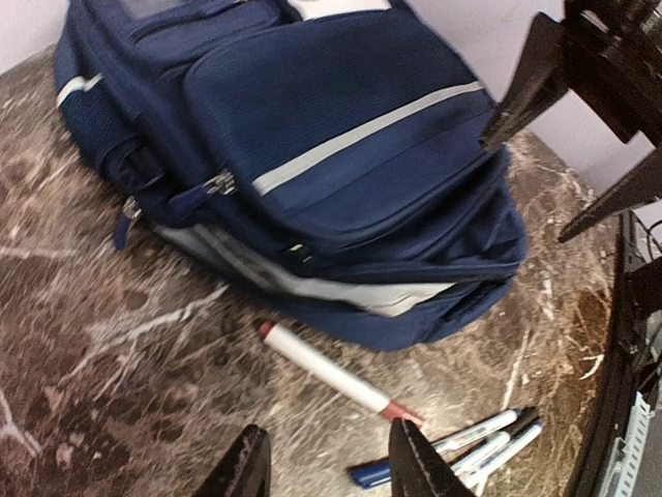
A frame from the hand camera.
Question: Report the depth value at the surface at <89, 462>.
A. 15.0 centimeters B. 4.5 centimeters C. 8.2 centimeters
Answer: A

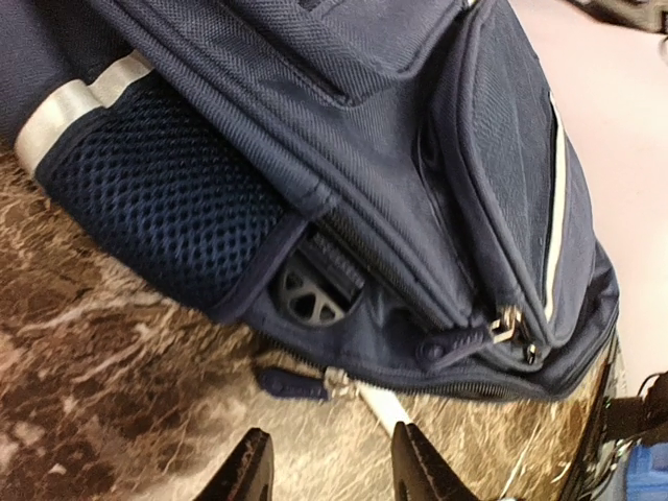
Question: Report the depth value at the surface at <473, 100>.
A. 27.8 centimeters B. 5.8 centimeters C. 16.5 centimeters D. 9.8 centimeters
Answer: D

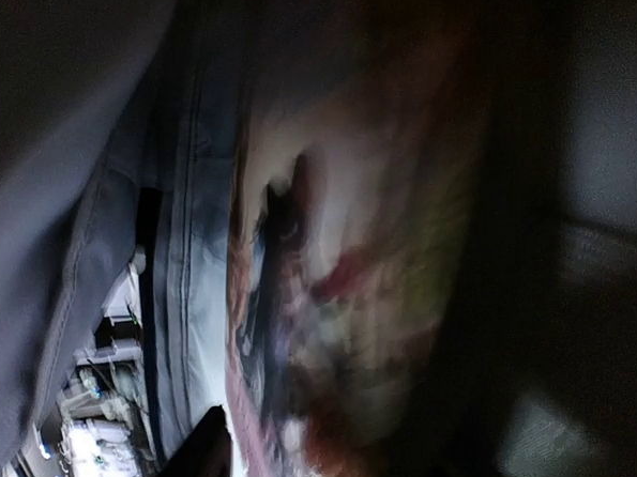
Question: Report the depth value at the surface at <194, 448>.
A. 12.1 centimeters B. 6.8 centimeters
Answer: B

